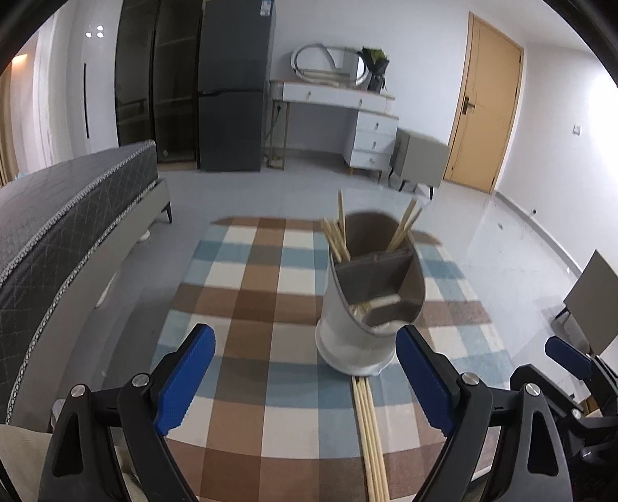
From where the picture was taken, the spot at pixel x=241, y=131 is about 157 cm away.
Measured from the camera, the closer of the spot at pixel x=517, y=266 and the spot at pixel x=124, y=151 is the spot at pixel x=124, y=151.
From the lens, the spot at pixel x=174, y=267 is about 88 cm away.
